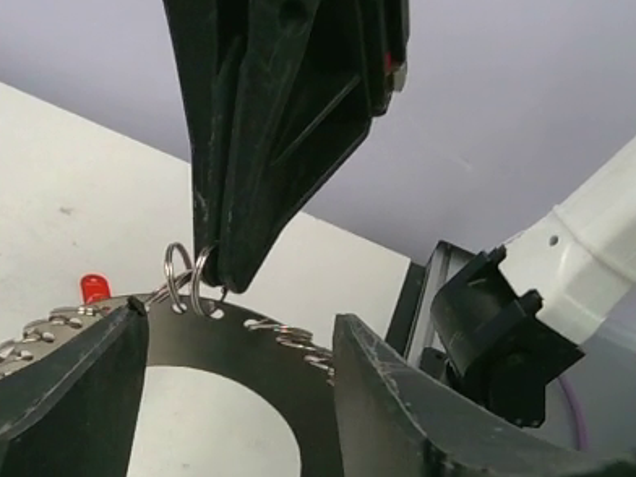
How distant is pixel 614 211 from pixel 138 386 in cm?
31.4

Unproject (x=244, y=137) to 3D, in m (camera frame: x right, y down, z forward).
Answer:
(-0.021, -0.028, 0.179)

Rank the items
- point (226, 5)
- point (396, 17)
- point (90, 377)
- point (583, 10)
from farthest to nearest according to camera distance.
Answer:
point (583, 10)
point (396, 17)
point (226, 5)
point (90, 377)

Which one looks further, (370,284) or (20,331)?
(370,284)

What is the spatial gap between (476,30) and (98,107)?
0.460m

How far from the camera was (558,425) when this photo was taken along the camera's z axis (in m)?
0.560

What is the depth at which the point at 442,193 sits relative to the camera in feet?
2.376

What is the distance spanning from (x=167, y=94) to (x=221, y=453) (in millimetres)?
482

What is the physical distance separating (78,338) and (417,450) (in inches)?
2.78

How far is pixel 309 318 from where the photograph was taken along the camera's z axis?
0.568 meters

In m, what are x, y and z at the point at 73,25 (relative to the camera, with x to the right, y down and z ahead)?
(-0.296, -0.259, 0.752)

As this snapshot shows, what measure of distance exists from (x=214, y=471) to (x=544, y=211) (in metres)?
0.463

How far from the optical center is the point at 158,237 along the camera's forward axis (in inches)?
23.32

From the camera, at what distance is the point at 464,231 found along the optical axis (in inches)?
29.01

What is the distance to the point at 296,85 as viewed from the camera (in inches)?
7.72

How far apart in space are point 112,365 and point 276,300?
1.490 ft

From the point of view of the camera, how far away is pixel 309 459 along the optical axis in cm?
19.8

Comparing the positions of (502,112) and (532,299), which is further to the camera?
(502,112)

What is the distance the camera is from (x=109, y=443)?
0.383 feet

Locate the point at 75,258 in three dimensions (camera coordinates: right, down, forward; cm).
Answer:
(-20.7, 1.7, 52.9)

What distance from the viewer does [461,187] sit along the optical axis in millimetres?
715

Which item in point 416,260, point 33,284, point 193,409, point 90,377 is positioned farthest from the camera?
point 416,260
